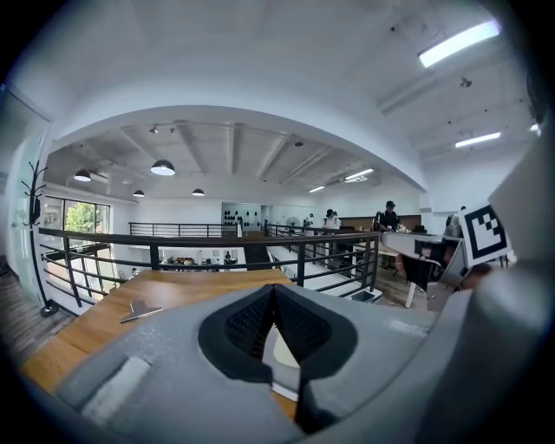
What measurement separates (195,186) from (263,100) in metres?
6.309

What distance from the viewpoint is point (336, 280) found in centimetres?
233.2

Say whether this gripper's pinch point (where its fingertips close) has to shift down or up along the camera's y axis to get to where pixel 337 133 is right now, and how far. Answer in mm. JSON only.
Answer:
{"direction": "up", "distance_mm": 1141}

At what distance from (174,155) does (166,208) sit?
10.113 ft

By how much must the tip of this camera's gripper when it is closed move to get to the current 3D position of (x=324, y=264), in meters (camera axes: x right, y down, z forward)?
(1.111, 0.971, 2.747)

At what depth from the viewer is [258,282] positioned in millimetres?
774

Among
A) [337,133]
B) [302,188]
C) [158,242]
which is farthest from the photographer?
[302,188]

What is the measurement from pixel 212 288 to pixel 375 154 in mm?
2575

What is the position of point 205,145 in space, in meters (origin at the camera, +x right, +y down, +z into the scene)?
(-2.489, -2.615, 3.871)

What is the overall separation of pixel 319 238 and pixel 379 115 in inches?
116.11

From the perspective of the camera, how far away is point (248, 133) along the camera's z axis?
3.534 metres

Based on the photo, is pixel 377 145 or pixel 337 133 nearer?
pixel 337 133

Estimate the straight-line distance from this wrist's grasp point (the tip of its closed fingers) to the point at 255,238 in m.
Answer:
1.028

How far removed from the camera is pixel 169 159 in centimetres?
411.5

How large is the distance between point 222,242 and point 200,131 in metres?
3.971

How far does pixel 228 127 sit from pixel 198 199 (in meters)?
4.364

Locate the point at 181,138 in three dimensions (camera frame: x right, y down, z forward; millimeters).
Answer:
(-2730, -2361, 2916)

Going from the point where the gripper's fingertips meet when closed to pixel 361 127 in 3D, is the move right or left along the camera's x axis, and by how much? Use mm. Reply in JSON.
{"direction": "right", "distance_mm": 1300}

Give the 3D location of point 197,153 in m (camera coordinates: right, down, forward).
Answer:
(-3.070, -2.571, 4.309)

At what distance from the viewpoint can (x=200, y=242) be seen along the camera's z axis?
949mm

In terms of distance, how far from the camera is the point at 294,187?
7.690m

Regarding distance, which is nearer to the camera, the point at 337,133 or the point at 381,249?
the point at 337,133

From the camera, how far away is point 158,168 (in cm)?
206.3

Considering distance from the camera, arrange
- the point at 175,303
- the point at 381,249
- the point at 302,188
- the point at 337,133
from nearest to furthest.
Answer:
the point at 175,303 → the point at 337,133 → the point at 381,249 → the point at 302,188

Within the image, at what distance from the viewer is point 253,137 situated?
12.246 ft

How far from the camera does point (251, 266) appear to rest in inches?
43.95

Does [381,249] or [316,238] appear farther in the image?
[381,249]
